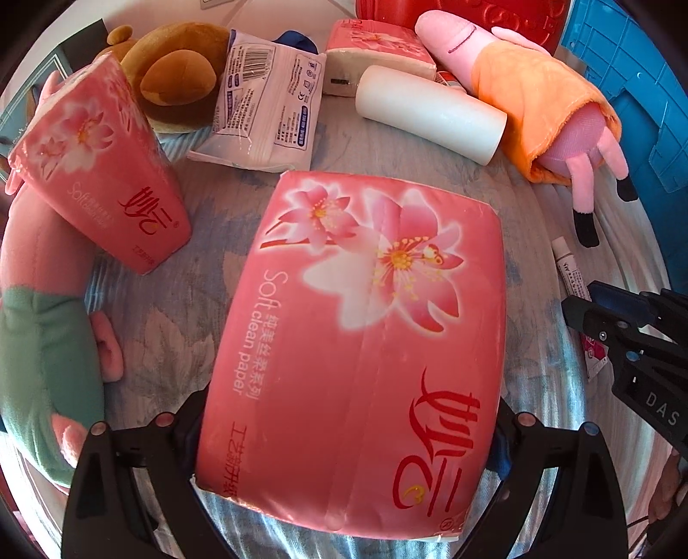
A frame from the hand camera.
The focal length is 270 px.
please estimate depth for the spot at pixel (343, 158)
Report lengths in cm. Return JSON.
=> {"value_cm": 18.1}
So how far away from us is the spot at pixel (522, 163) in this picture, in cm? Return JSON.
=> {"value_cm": 16.0}
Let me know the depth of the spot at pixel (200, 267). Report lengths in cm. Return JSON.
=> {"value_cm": 15.2}
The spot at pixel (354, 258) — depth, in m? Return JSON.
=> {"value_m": 0.084}
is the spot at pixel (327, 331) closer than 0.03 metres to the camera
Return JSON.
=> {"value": false}
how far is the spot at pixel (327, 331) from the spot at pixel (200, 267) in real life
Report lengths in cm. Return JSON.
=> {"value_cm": 11.9}
